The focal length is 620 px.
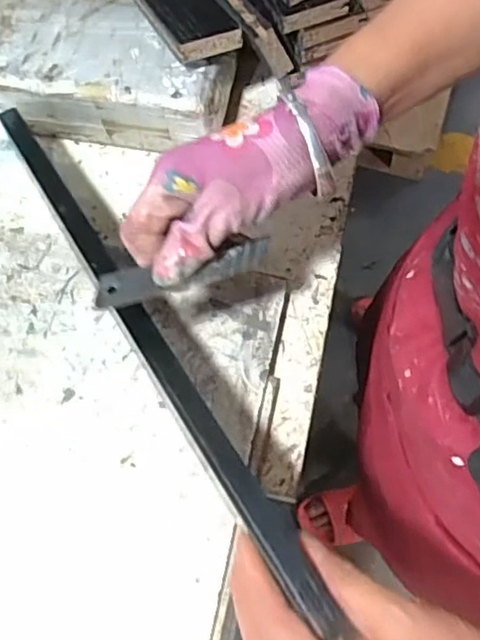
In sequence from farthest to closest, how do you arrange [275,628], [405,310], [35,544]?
[35,544], [405,310], [275,628]

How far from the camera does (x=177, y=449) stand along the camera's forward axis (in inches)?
15.47

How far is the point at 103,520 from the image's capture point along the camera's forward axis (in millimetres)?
387

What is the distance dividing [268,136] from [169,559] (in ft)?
0.806

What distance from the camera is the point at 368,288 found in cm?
139.7

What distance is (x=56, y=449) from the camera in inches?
15.80

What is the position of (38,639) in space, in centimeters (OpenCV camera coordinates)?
(-11.0, 17.2, 36.9)

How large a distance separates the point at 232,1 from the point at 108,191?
17.4cm

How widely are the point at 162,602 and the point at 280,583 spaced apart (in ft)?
0.357

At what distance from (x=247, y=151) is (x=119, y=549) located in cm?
24.2

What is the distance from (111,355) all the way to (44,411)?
54 mm

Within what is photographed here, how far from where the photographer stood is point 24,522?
390 millimetres

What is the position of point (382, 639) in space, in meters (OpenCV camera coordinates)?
(0.059, 0.129, 0.274)

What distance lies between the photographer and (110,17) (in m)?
0.457

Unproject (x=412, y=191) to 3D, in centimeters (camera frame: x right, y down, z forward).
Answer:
(39.6, -29.9, 138.3)

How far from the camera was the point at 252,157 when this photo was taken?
11.88 inches

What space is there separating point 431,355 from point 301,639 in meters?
0.148

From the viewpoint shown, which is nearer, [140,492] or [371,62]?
[371,62]

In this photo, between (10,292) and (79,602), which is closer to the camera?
(79,602)

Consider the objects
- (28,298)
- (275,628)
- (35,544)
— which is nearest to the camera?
(275,628)

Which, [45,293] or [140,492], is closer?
[140,492]

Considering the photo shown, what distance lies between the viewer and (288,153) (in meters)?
0.301

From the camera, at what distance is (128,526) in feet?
1.263
